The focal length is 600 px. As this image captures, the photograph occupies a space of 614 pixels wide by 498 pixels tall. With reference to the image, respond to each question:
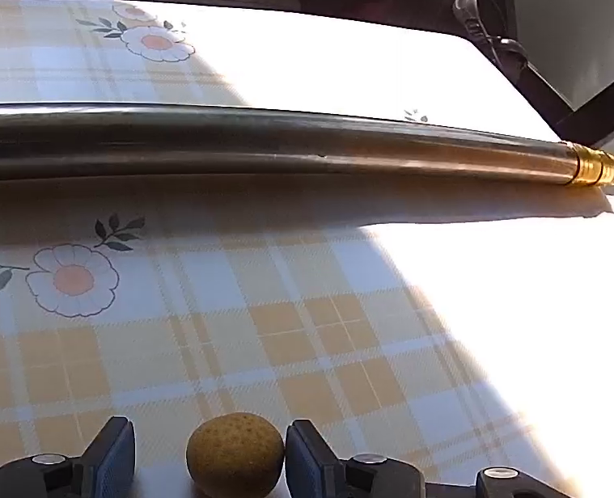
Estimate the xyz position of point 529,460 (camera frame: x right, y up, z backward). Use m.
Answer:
(0.095, -0.085, -0.229)

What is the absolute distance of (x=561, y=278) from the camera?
32.6 centimetres

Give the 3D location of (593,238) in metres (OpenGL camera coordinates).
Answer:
(0.195, 0.009, -0.377)

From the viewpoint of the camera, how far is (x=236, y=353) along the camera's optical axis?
20.0 cm

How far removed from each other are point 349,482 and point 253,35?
0.307 meters

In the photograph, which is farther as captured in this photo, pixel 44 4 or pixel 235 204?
pixel 44 4

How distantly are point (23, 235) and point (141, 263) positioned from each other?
43 mm

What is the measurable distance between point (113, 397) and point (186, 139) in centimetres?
10.5

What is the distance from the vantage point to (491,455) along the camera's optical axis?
0.221 meters

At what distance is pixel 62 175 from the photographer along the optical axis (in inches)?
8.09

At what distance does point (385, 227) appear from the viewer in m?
0.279

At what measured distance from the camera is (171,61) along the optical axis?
0.298 metres

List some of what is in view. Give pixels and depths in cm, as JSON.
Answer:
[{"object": "checked tablecloth", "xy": [299, 326], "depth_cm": 22.0}]

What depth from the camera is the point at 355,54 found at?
399 millimetres

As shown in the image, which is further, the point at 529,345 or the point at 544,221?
the point at 544,221

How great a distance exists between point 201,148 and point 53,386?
0.111 meters

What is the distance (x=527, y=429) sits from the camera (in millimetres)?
239
